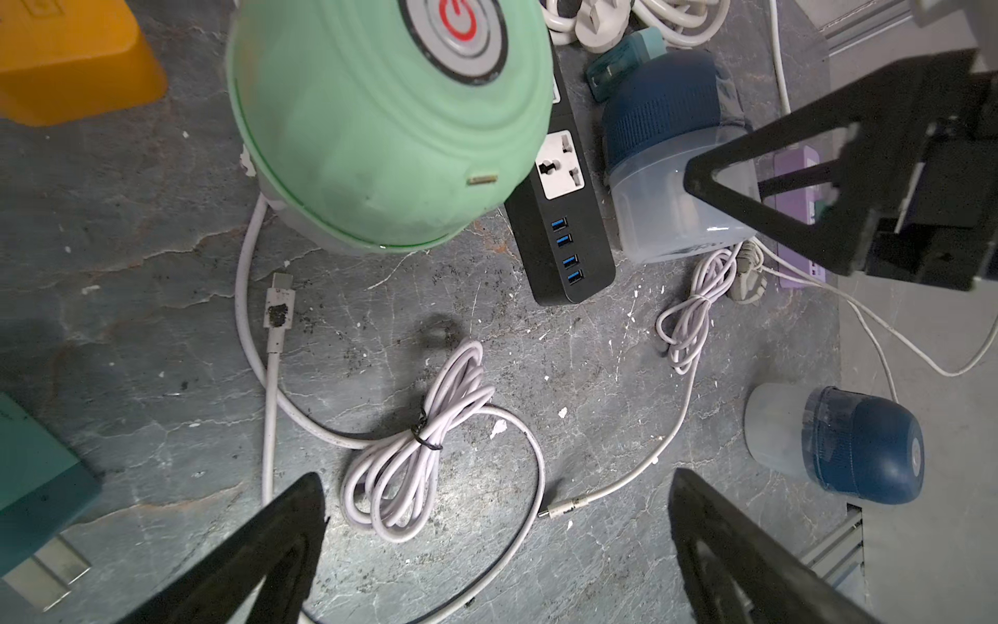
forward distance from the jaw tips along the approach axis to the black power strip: 143mm.
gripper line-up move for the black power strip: Right 32mm / up 41mm.
